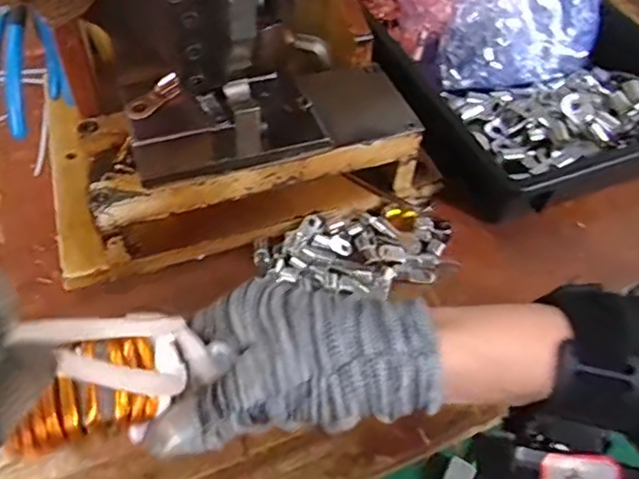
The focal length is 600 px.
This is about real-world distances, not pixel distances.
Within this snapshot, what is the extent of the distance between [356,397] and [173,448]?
7.6 cm

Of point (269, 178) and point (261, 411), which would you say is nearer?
point (261, 411)

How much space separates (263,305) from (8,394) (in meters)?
0.140

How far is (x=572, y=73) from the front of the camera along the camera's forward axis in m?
0.587

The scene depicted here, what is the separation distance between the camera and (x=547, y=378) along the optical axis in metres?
0.269

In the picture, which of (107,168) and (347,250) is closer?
(107,168)

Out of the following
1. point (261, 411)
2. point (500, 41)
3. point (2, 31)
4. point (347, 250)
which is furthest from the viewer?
point (500, 41)

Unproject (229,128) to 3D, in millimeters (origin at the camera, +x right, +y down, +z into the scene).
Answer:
(-59, -72, 372)

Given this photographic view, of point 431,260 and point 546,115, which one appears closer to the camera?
point 431,260

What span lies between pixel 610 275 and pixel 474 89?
210 mm

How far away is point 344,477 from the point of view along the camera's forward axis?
0.382 meters

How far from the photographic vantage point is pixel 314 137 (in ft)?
1.362

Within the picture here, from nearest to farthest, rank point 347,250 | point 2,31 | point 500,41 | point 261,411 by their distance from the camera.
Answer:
point 261,411 < point 2,31 < point 347,250 < point 500,41

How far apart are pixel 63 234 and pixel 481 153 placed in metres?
0.325

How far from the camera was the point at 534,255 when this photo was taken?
470 mm

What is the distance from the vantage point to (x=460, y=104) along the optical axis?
22.78 inches

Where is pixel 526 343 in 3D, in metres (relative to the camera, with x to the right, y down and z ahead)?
(0.087, 0.042, 0.269)

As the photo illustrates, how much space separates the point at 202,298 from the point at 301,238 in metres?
0.086

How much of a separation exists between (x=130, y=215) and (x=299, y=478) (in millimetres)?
193

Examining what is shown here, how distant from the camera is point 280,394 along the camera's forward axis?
252mm

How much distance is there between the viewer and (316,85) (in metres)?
0.456

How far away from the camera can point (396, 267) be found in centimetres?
45.8

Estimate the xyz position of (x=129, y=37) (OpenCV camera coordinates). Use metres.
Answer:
(-0.116, -0.122, 0.340)
